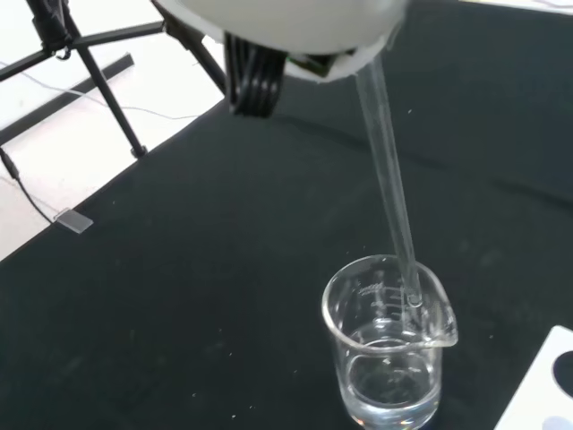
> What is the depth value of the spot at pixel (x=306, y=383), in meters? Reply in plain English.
Looking through the camera, the spot at pixel (x=306, y=383) is about 0.386 m away.
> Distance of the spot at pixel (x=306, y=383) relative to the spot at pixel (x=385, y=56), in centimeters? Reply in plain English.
The straight-line distance between the spot at pixel (x=385, y=56) and the spot at pixel (x=306, y=383) is 46.3 cm.
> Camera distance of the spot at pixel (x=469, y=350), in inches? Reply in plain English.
The camera is separated from the spot at pixel (x=469, y=350) by 15.1 in.
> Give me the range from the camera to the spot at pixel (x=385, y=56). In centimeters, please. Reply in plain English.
Seen from the camera, the spot at pixel (x=385, y=56) lies at a depth of 70.0 cm.
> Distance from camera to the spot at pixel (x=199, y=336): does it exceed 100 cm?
no
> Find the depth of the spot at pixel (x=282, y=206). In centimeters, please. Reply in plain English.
In this image, the depth of the spot at pixel (x=282, y=206) is roughly 52.8 cm.
